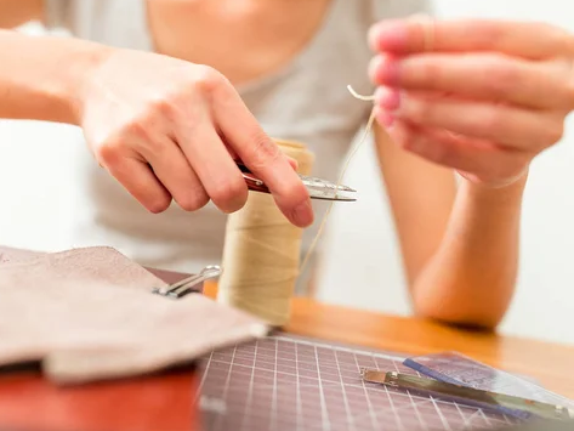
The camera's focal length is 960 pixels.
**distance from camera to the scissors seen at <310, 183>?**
About 62.3 cm

